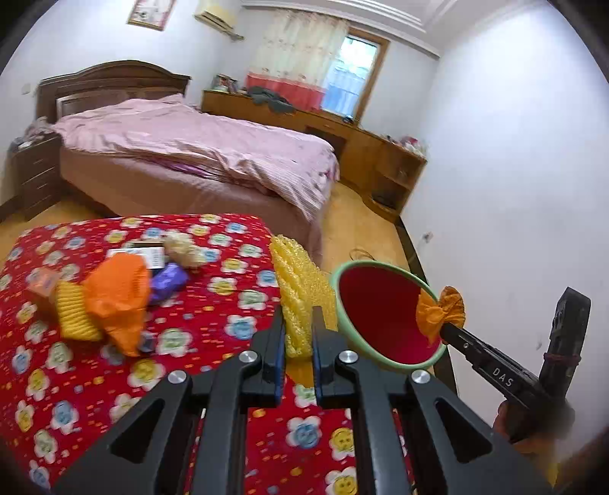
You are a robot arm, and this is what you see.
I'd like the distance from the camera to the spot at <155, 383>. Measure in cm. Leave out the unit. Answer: 17.3
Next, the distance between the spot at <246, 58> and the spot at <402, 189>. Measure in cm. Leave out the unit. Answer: 305.2
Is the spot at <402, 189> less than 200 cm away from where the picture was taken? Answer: nope
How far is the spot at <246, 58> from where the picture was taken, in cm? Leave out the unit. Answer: 264.8
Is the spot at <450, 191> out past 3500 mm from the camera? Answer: nope
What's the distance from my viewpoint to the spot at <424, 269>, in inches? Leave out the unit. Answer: 59.5
